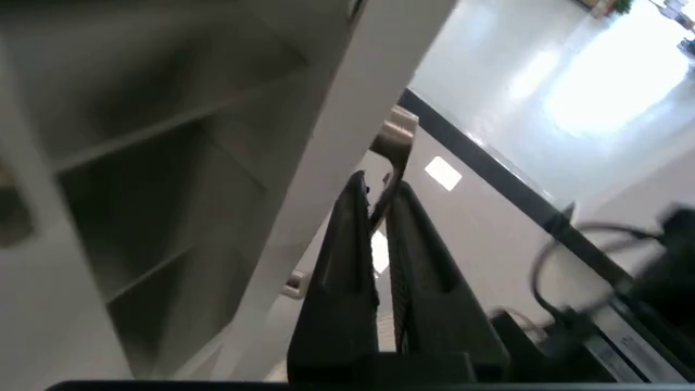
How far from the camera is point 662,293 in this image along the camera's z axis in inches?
8.14

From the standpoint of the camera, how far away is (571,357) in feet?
0.711

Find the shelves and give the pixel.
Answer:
(142,152)

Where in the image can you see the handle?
(396,124)
